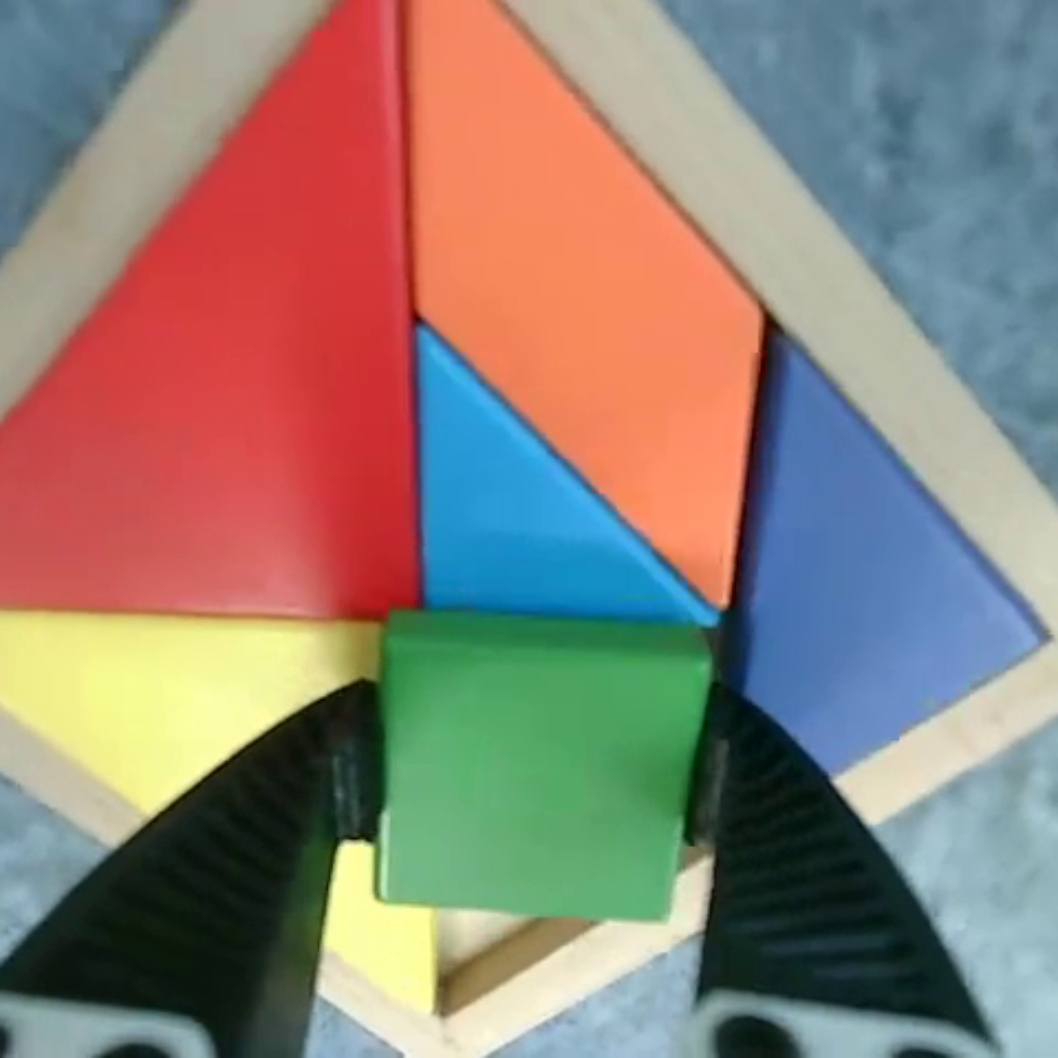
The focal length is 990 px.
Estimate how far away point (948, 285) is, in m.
0.107
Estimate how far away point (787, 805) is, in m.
0.099
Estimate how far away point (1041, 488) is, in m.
0.109
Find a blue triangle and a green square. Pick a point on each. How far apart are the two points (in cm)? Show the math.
Blue triangle: at (505, 519), depth ≈ 11.2 cm
Green square: at (543, 761), depth ≈ 11.3 cm
Difference across the image ≈ 2.8 cm
Depth difference = 11.3 − 11.2 = 0.1 cm
Distance = √(difference across the image² + depth difference²) = √(2.8² + 0.1²) = 2.8 cm
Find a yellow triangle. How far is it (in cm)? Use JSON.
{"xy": [157, 706], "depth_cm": 12.8}
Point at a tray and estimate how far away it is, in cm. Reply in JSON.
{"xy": [20, 333], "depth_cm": 10.7}
